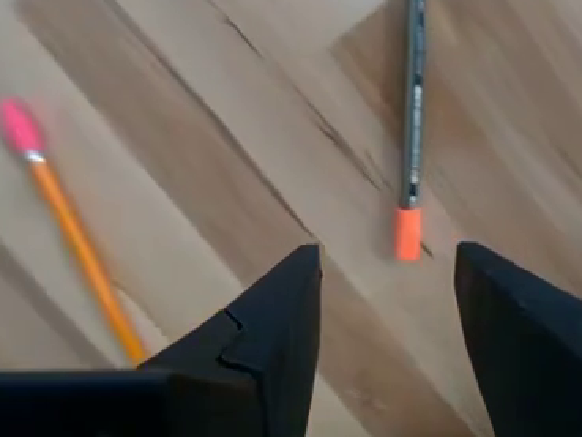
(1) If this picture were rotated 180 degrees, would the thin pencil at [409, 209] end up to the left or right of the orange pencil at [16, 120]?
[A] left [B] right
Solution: A
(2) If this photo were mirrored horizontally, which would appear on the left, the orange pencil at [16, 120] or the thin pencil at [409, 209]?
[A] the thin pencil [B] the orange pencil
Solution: A
